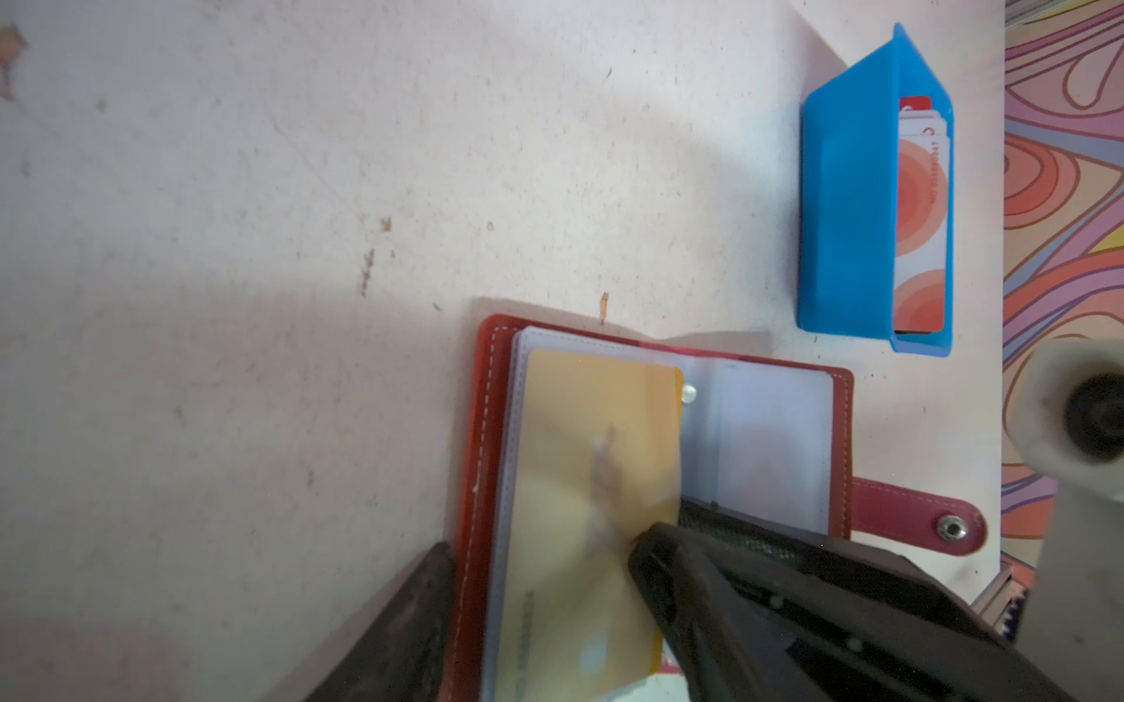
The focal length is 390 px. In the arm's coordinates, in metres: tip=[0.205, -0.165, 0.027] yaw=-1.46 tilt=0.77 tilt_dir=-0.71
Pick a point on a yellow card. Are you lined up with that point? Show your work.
Yellow card: at (599, 425)
Where the gripper would land if it went straight down: (548, 561)
Gap right in the picture ≈ 0.015 m
Gap up in the picture ≈ 0.032 m
Picture right, in the arm's axes = (cos(yaw), sin(yaw)) = (cos(-1.46), sin(-1.46)) = (0.111, -0.994)
Picture up, in the arm's axes = (-sin(yaw), cos(yaw)) = (0.994, 0.111)
Move = gap right · picture right + gap up · picture up = 0.015 · (0.111, -0.994) + 0.032 · (0.994, 0.111) = (0.033, -0.011) m
New position = tip + move = (0.205, -0.165) + (0.033, -0.011) = (0.238, -0.176) m
Length of the move = √(0.033² + (-0.011)²) = 0.035 m
Lined up (within 0.02 m)? 0.035 ≥ 0.02, so no
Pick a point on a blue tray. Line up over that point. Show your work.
Blue tray: at (849, 159)
Where the gripper would land if it went straight down: (548, 561)
Gap right in the picture ≈ 0.149 m
Gap up in the picture ≈ 0.131 m
Picture right, in the arm's axes = (cos(yaw), sin(yaw)) = (cos(-1.46), sin(-1.46)) = (0.111, -0.994)
Picture up, in the arm's axes = (-sin(yaw), cos(yaw)) = (0.994, 0.111)
Move = gap right · picture right + gap up · picture up = 0.149 · (0.111, -0.994) + 0.131 · (0.994, 0.111) = (0.147, -0.134) m
New position = tip + move = (0.205, -0.165) + (0.147, -0.134) = (0.352, -0.299) m
Length of the move = √(0.147² + (-0.134)²) = 0.199 m
Lined up before the move (within 0.02 m)? 0.199 ≥ 0.02, so no
